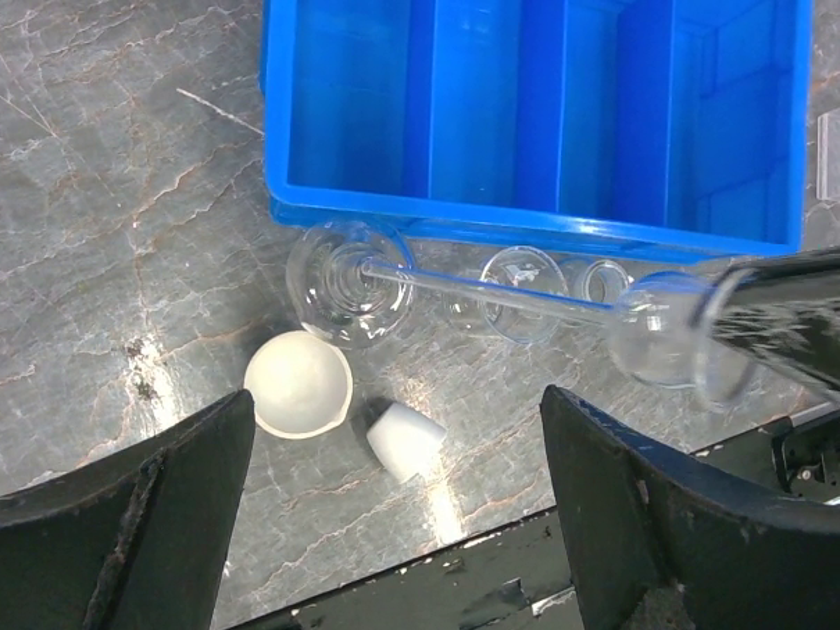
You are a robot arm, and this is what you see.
Q1. Does the white bowl at pixel (299, 378) fall outside a 0.4 m radius around the gripper's fingertips?
Options: Yes | No
A1. No

Q2. Do the gripper's fingertips sit within 0.3 m of the small white cup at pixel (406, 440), measured in a straight line?
Options: No | Yes
A2. Yes

